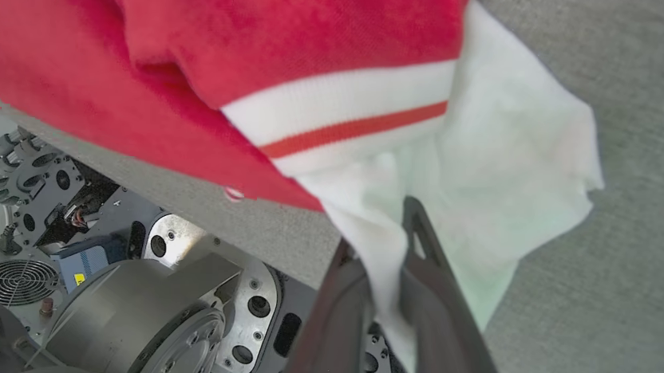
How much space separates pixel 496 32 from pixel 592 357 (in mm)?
107

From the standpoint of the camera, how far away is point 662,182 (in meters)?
0.093

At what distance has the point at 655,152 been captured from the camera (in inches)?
3.62

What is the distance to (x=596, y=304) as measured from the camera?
0.110 meters

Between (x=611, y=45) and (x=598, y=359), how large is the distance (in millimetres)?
97

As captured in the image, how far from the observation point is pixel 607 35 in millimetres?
89

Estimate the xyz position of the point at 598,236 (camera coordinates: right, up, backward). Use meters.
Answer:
(0.078, -0.015, -0.105)

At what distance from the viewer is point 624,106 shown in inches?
3.63

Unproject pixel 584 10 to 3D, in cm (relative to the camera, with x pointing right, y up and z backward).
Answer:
(6.4, 4.5, -9.0)

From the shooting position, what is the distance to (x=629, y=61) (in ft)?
0.292

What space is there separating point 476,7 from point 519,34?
0.047 feet

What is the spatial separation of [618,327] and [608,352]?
0.010m

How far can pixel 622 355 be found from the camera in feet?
0.365

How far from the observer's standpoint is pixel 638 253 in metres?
0.101

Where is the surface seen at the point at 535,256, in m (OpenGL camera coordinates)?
(0.064, -0.022, -0.116)

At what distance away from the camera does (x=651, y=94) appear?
0.089m
